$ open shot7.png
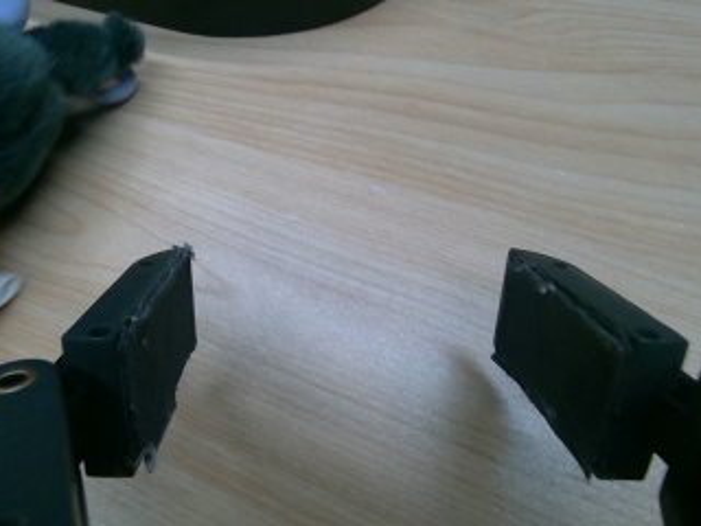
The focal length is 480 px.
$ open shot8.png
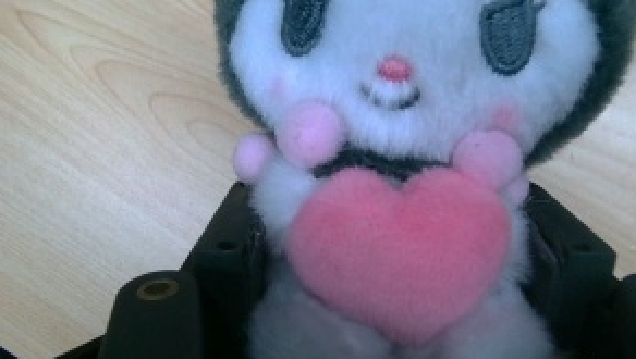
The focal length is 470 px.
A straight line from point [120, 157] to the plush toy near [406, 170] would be 17.6 centimetres long.
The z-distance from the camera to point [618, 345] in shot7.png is 7.0 centimetres.
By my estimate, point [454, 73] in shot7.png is 17.2 centimetres from the camera.
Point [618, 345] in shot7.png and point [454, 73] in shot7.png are 12.8 centimetres apart.
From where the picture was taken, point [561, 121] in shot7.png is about 16.0 centimetres away.
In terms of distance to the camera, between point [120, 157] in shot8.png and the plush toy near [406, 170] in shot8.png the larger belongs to point [120, 157] in shot8.png.
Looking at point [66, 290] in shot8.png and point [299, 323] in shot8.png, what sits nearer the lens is point [299, 323] in shot8.png.
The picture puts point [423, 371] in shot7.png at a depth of 11.1 centimetres.
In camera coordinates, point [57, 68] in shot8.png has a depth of 22.6 centimetres.
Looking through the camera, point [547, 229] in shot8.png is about 8.3 centimetres away.
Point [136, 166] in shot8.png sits 22.1 centimetres from the camera.
